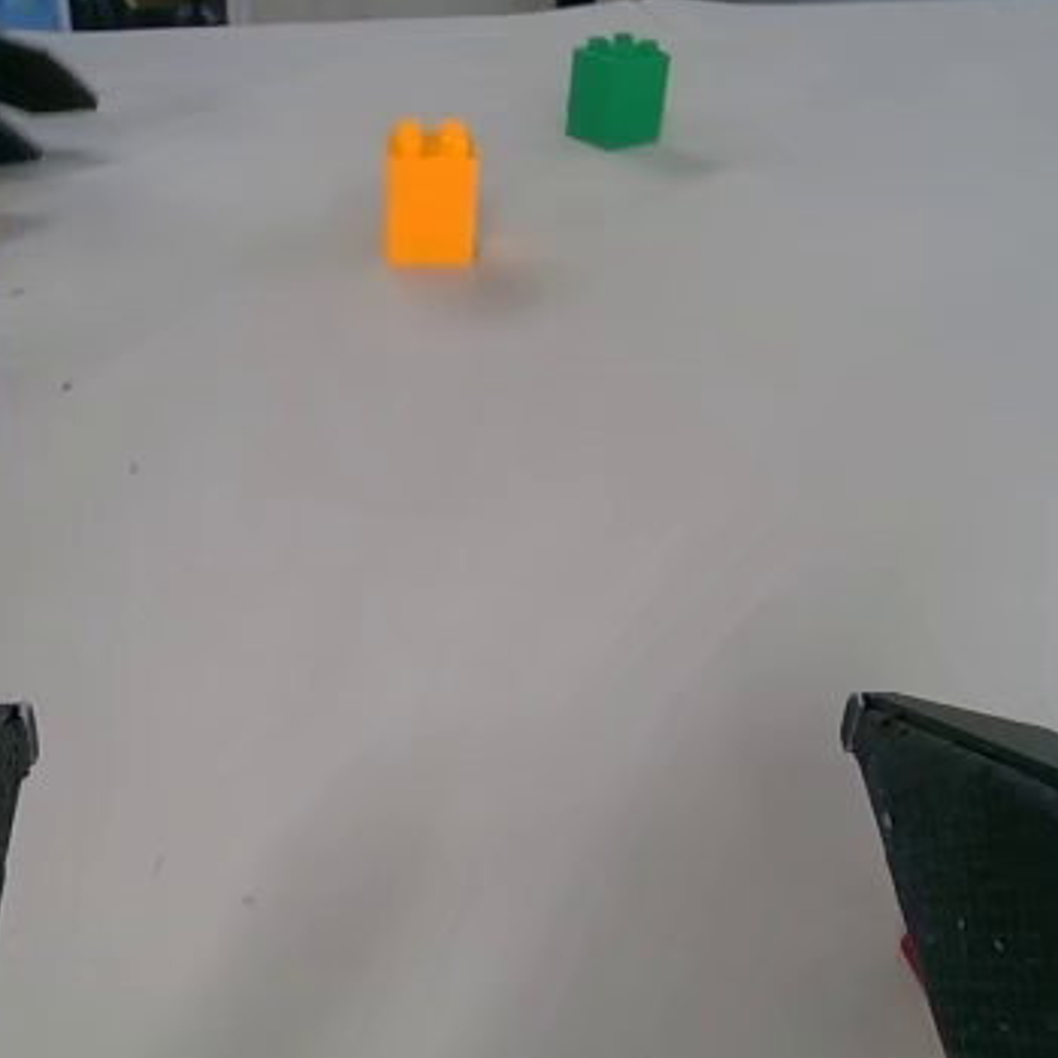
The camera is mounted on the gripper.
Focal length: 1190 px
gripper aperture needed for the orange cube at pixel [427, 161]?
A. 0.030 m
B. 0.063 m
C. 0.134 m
A
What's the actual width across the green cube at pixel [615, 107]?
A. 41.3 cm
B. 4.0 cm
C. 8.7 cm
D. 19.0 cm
B
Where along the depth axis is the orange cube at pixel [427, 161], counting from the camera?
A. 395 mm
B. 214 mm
A
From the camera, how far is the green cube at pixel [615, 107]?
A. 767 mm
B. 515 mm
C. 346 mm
B
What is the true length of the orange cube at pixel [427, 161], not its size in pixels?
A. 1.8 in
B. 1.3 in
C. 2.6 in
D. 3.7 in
A
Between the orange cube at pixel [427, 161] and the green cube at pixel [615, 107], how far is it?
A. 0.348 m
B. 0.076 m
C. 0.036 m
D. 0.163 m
D
